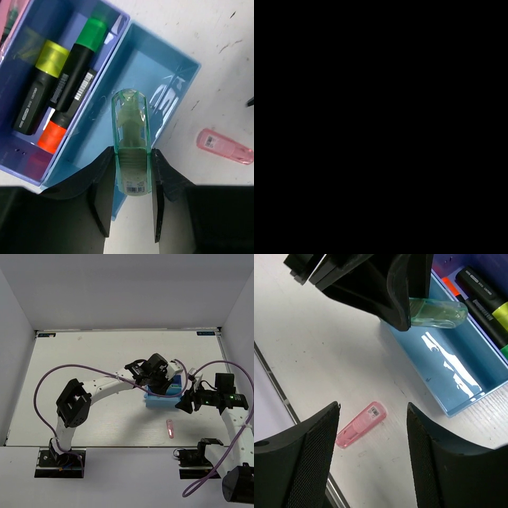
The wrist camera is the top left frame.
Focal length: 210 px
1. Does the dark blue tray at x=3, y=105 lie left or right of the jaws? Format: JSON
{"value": "left"}
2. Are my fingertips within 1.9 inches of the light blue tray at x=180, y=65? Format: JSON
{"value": false}
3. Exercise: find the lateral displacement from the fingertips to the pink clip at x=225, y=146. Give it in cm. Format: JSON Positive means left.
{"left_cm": -11.3}
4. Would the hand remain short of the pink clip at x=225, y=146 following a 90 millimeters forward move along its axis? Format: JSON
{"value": false}
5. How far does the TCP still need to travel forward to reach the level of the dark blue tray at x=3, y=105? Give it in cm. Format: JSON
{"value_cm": 6.1}
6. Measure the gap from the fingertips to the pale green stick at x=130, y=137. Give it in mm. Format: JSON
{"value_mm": 22}
